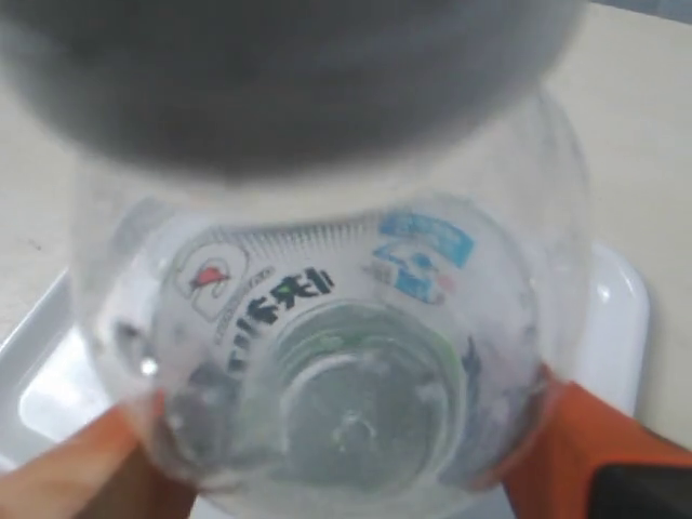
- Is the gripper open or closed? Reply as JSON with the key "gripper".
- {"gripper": "open"}
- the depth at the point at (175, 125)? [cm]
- About 30.6 cm
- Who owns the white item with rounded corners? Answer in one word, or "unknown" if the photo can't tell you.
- Unknown
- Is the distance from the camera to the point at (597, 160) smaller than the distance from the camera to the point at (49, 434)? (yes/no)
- No
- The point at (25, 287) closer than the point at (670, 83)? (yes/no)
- Yes
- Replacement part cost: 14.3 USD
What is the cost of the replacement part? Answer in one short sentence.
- The replacement part costs 14.3 USD.
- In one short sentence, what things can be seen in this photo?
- A clear, rounded container with printed markings, a white tray, a pale surface, orange gripper fingers and a blurry dark grey object at the top.
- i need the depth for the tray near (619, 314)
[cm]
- About 22.5 cm
